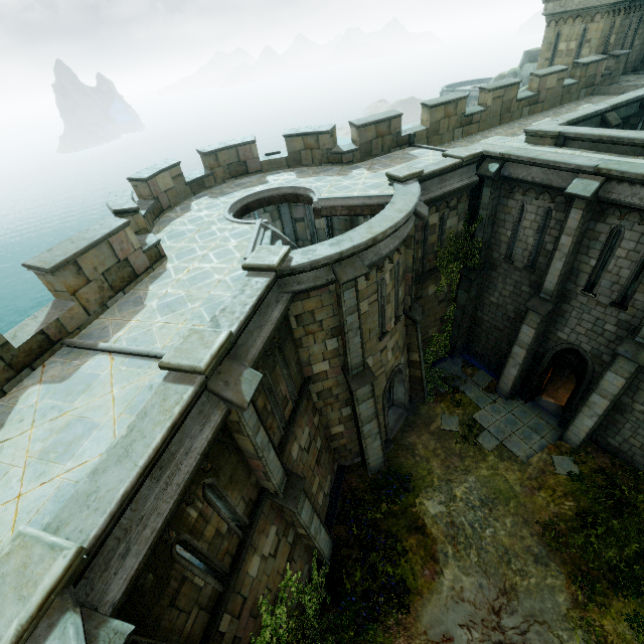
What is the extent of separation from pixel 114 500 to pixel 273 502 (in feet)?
18.9

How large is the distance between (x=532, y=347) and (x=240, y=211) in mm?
13455

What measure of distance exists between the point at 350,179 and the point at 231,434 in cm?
1033

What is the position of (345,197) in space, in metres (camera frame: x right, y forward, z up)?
(0.81, 11.00, 4.25)

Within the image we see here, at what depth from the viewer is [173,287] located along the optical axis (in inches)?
319

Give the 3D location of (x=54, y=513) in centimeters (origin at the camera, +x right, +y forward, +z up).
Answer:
(-326, 393, -234)

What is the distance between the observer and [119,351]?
20.6 ft

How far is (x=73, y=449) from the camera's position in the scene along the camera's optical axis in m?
4.79

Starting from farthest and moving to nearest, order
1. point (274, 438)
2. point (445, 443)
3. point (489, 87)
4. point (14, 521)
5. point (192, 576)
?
point (489, 87)
point (445, 443)
point (274, 438)
point (192, 576)
point (14, 521)

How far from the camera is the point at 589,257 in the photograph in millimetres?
11102

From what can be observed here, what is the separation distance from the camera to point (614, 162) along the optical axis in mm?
9594

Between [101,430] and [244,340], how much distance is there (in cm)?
284

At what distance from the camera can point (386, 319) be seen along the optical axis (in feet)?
37.3

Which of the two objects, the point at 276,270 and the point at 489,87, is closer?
the point at 276,270

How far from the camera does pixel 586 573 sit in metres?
10.2

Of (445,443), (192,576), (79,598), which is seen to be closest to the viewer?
(79,598)

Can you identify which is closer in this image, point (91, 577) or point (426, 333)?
point (91, 577)

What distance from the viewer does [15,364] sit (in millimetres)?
6023

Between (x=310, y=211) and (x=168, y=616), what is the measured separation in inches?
615

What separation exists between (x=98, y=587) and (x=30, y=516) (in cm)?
125

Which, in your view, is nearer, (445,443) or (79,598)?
(79,598)

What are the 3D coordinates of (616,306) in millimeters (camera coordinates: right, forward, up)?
(9948, 10883, 527)

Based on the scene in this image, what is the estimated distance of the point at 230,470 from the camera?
685 centimetres
